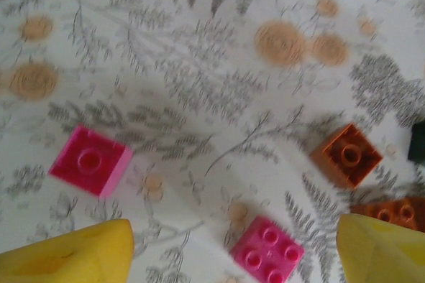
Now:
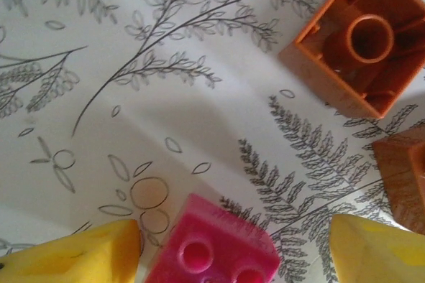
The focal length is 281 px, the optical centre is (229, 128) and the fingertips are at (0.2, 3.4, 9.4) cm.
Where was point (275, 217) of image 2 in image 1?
[299, 236]
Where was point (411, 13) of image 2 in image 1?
[368, 148]
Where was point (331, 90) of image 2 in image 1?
[333, 174]
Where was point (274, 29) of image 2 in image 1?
[308, 141]
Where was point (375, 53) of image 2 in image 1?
[353, 160]
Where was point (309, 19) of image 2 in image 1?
[324, 140]
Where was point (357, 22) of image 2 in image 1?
[346, 147]
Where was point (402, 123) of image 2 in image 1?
[364, 199]
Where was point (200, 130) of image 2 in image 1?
[267, 183]
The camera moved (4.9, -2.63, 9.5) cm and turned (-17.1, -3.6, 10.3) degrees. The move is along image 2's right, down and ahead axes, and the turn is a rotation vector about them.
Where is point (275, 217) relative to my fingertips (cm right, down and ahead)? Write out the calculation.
Same point in image 1: (299, 236)
Lens distortion: small
Without the rotation = (299, 236) rotated by (17.1, 3.6, -10.3) degrees = (324, 134)
Disparity in y = 134 - 217 = -83 px
Pixels from centre = 134 - 128 = 6 px
Depth = (focal length * move down - pixels from centre * move ahead) / disparity = (281 * (-2.63) - 6 * 9.5) / (-83) = (-739.03 - 57) / (-83) = -796.03 / (-83) = 9.6 cm
Right of the camera = (x - centre x) * depth / focal length = (275 - 229) * 9.6 / 281 = 1.6 cm
Down from the camera = (y - centre y) * depth / focal length = (217 - 128) * 9.6 / 281 = 3.0 cm
Offset = (right, down, depth) - fingertips = (1.6, 3.0, 9.6) - (0.2, 3.4, 9.4) = (1.4, -0.4, 0.2) cm
Would the fingertips close on that exact spot? yes
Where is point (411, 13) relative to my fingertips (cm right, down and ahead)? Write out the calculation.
Same point in image 1: (368, 148)
Lens distortion: small
Without the rotation = (368, 148) rotated by (17.1, 3.6, -10.3) degrees = (390, 33)
Disparity in x = 390 - 411 = -21 px
Pixels from centre = 390 - 229 = 161 px
Depth = (focal length * move right - pixels from centre * move ahead) / disparity = (281 * 4.9 - 161 * 9.5) / (-21) = (1376.9 - 1529.5) / (-21) = -152.6 / (-21) = 7.3 cm
Right of the camera = (x - centre x) * depth / focal length = (411 - 229) * 7.3 / 281 = 4.7 cm
Down from the camera = (y - centre y) * depth / focal length = (13 - 128) * 7.3 / 281 = -3.0 cm
Offset = (right, down, depth) - fingertips = (4.7, -3.0, 7.3) - (0.2, 3.4, 9.4) = (4.5, -6.4, -2.1) cm
Would the fingertips close on that exact spot? no
